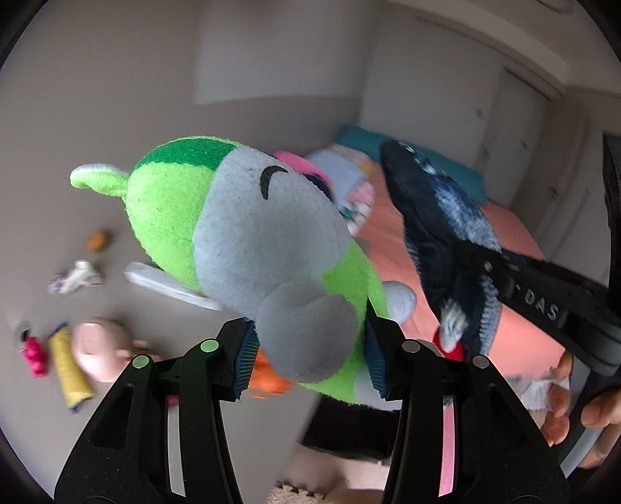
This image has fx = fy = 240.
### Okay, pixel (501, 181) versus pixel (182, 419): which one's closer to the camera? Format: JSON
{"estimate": "pixel (182, 419)"}

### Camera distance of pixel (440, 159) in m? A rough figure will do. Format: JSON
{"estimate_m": 1.64}

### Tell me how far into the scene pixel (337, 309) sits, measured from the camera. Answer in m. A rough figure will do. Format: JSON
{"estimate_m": 0.08}

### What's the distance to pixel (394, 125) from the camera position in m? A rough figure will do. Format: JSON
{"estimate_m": 2.11}

